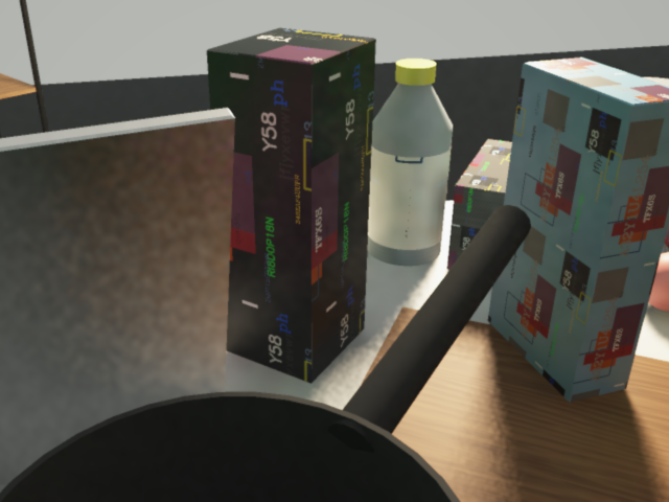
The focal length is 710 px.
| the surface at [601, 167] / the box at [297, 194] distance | 162 mm. |
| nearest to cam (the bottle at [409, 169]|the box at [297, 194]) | The box. |
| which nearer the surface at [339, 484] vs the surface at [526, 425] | The surface at [339, 484]. |
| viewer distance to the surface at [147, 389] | 364 mm. |
